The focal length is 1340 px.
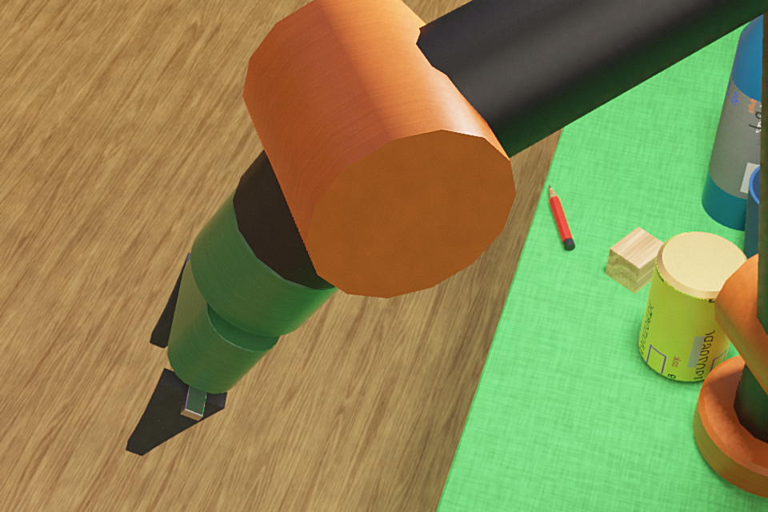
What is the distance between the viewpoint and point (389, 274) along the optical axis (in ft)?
1.995

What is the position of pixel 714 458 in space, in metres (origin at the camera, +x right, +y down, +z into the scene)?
(0.259, 0.159, 1.052)

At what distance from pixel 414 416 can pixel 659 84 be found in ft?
2.521

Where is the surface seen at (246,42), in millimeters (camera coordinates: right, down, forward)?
(-270, -422, 2647)

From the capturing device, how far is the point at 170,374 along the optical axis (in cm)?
71.1

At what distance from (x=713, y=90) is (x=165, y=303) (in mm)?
1058

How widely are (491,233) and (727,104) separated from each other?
0.639m

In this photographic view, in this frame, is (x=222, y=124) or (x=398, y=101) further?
(x=222, y=124)

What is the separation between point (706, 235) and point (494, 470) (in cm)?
25.7

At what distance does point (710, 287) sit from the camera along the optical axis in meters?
1.051

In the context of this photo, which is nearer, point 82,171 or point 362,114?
point 362,114

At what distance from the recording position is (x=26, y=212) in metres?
2.304

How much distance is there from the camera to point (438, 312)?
214.8 centimetres

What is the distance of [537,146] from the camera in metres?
2.432

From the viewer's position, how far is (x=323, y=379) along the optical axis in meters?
2.050

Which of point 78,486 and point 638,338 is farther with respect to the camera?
point 78,486

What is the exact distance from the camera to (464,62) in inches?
23.66
